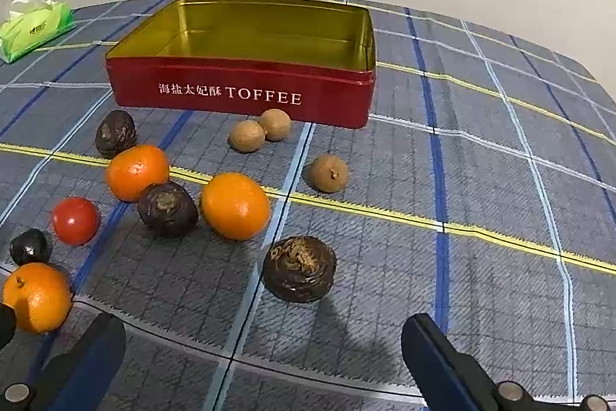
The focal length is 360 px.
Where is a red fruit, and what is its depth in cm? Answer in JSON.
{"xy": [74, 219], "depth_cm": 19.6}
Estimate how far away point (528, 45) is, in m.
0.459
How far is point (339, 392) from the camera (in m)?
0.154
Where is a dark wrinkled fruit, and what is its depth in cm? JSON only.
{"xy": [299, 267], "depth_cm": 17.1}
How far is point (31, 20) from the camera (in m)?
0.416
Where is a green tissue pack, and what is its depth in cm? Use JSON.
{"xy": [36, 19], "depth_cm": 42.1}
